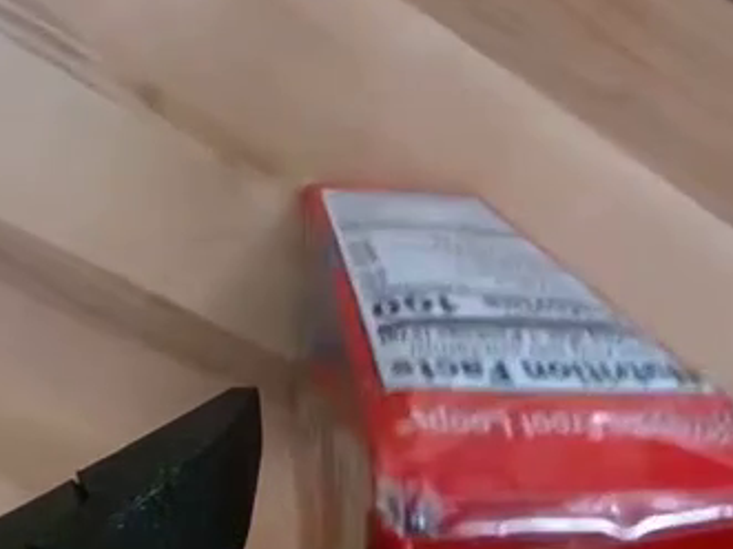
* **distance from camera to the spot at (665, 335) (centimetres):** 19.5
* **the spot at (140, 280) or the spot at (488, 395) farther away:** spot at (140, 280)
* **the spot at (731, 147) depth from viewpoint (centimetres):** 17.8
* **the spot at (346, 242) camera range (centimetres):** 12.0
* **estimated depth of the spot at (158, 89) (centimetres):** 16.3
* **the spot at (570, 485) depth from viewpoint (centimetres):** 5.9
